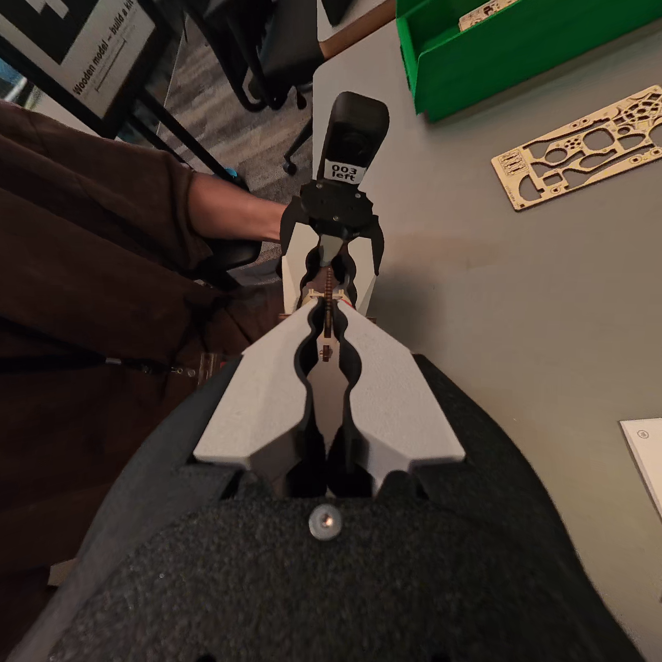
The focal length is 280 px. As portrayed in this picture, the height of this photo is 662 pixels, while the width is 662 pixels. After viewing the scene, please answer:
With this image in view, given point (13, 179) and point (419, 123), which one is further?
point (419, 123)

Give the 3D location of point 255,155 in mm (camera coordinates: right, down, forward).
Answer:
(-481, -1114, 1764)

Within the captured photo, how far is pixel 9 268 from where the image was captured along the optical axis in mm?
262

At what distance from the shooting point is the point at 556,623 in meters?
0.039

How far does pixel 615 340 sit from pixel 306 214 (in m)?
0.316

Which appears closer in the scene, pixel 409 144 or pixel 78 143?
pixel 78 143

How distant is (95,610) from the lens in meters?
0.040

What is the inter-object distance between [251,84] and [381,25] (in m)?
0.720

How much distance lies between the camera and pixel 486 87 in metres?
0.383

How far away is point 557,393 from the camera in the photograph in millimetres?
270

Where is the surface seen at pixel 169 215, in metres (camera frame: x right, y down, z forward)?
(-0.234, -0.167, 0.401)

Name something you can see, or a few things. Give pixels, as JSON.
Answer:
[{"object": "thin toothed strip", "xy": [328, 311]}]

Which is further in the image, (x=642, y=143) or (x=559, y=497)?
(x=642, y=143)

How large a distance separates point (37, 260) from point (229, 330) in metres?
0.235

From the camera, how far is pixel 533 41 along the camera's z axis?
0.333 meters

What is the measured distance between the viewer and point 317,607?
4.0cm

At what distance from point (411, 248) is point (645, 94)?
0.288 metres

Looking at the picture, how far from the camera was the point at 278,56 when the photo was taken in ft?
3.250
